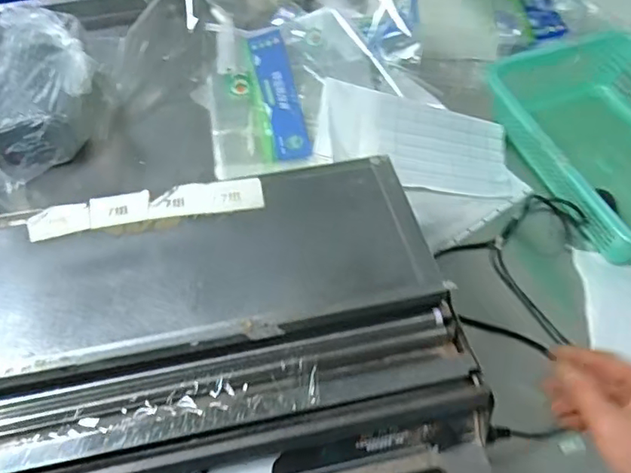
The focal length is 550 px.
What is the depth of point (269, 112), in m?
0.84
